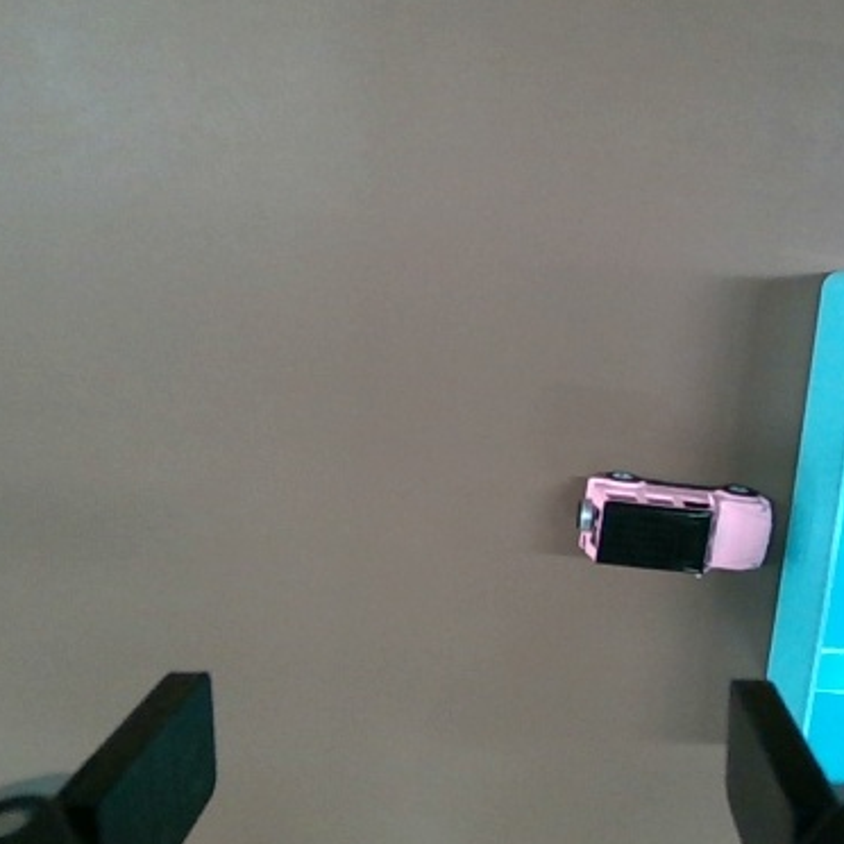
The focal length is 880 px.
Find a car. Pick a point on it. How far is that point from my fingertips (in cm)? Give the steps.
Where the fingertips would meet: pixel (478, 695), depth ≈ 16.4 cm
Car: pixel (634, 520), depth ≈ 55.3 cm
Ahead = object depth − fingertip depth = 55.3 − 16.4 = 38.9 cm
Right of the fingertips ≈ 7.2 cm
Down from the fingertips ≈ 3.1 cm
Distance = √(ahead² + right² + down²) = √(38.9² + 7.2² + 3.1²) = 39.7 cm
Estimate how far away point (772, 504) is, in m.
0.60
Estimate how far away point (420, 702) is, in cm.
61.7
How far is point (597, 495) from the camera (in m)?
0.56
